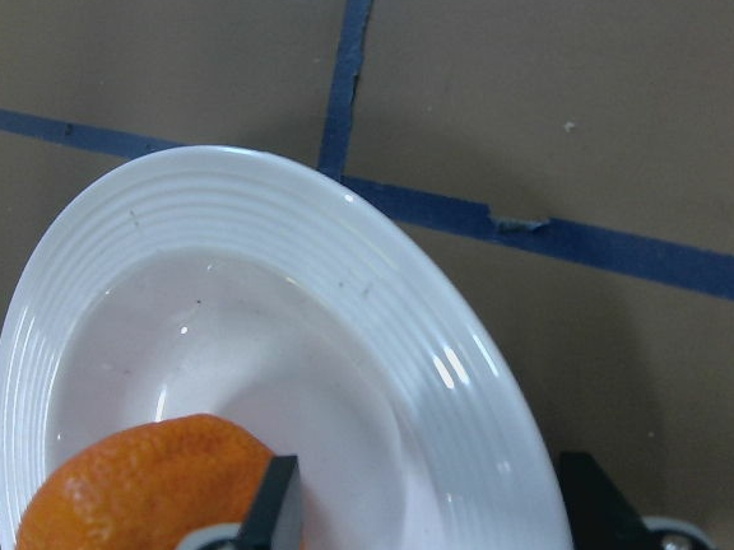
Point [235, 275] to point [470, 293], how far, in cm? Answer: 6.9 cm
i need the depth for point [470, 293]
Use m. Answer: 0.160 m
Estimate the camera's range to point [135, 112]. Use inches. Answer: 9.1 in
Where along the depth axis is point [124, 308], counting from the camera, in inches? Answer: 8.0 in
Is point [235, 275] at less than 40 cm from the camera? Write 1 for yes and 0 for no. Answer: 1
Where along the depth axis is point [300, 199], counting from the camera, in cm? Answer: 15.0 cm
